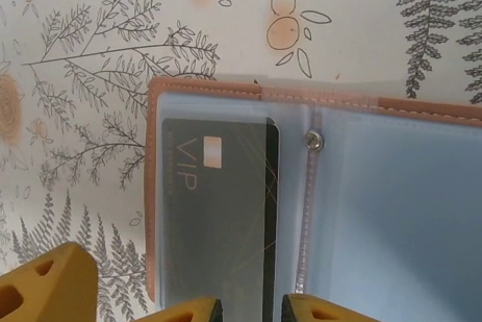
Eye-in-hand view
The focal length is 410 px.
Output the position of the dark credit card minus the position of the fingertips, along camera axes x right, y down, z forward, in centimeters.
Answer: (-1.1, -3.5, 5.2)
